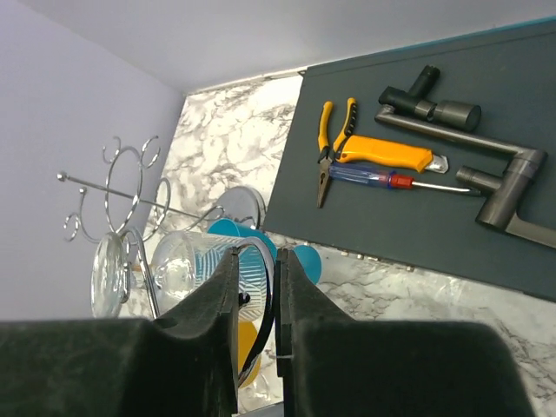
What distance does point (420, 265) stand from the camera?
1.248 feet

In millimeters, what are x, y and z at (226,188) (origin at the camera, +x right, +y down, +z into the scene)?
(-114, -46, 717)

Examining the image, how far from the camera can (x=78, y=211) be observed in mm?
814

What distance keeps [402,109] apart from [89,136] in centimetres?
74.6

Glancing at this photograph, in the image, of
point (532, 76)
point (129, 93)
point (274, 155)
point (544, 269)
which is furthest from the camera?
point (129, 93)

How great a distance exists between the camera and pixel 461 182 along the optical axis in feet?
1.158

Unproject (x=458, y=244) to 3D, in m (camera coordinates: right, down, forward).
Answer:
(0.188, 0.036, 0.359)

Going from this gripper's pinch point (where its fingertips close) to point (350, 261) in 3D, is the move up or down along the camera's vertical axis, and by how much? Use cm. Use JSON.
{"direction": "down", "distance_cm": 5.3}

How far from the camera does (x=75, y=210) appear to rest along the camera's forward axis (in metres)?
0.827

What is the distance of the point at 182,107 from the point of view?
3.248 ft

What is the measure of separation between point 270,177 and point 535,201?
41.3 centimetres

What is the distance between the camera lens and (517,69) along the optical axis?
0.363m

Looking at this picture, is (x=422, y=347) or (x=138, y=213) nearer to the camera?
(x=422, y=347)

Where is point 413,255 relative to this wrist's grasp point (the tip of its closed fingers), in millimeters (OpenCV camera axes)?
(158, 32, 238)

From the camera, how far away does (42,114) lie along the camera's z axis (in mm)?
757

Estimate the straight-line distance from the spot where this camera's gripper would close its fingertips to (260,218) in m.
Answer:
0.463

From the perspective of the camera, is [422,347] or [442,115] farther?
[442,115]

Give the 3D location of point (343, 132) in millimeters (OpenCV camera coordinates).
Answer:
(89, -111, 481)

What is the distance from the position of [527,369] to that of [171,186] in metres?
0.781

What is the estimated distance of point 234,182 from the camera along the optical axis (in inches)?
27.77

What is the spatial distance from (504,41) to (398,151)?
0.543 ft

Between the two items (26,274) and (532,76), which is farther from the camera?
(26,274)

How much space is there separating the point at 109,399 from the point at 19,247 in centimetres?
92.6

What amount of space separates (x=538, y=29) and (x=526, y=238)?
0.234 m

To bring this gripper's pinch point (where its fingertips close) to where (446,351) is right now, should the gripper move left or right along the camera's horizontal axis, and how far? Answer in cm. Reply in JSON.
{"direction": "right", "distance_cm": 2.1}

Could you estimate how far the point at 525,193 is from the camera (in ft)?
1.048

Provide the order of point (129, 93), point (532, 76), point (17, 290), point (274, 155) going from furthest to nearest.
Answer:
point (129, 93) > point (17, 290) > point (274, 155) > point (532, 76)
